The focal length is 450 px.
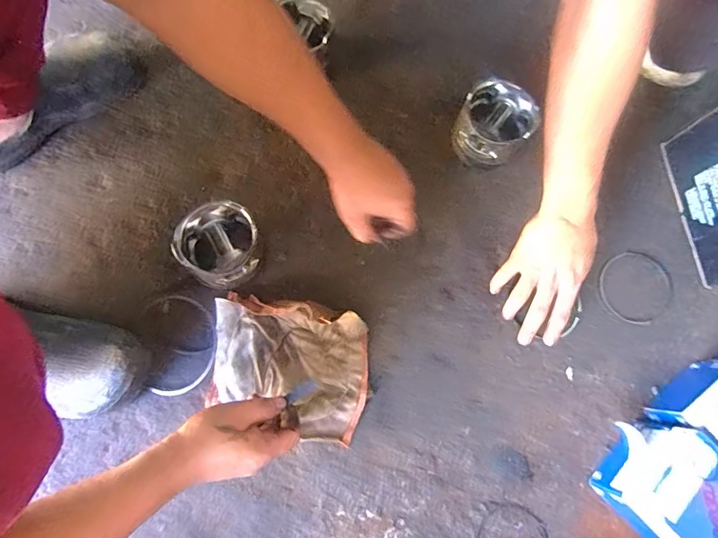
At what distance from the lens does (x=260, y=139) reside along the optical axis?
25.12 inches

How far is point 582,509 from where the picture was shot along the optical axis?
53.9 centimetres

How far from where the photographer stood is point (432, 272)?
0.602 metres

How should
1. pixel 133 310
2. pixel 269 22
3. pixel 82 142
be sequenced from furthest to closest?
pixel 82 142 → pixel 133 310 → pixel 269 22

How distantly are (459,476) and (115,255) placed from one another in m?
0.525

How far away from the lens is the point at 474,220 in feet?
2.022

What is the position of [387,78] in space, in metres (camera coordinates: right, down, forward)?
(0.043, -0.283, 0.666)

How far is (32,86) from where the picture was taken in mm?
540

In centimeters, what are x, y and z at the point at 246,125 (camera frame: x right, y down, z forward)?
(-16.2, -20.6, 64.3)

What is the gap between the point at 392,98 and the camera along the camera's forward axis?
655mm

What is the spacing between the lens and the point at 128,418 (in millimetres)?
549

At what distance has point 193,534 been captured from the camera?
20.58 inches

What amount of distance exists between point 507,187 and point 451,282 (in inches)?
6.25

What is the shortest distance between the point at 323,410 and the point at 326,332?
0.095 m

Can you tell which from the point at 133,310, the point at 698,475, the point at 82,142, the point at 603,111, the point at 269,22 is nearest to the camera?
the point at 269,22

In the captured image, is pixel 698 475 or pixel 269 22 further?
pixel 698 475

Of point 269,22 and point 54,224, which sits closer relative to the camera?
point 269,22

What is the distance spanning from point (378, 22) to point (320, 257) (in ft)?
1.281

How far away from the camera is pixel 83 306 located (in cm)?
57.3

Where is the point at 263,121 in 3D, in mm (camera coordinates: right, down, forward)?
(-138, -213, 645)

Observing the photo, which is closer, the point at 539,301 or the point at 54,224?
the point at 539,301

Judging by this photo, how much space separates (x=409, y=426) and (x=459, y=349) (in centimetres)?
11.7

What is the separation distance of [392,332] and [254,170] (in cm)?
29.4
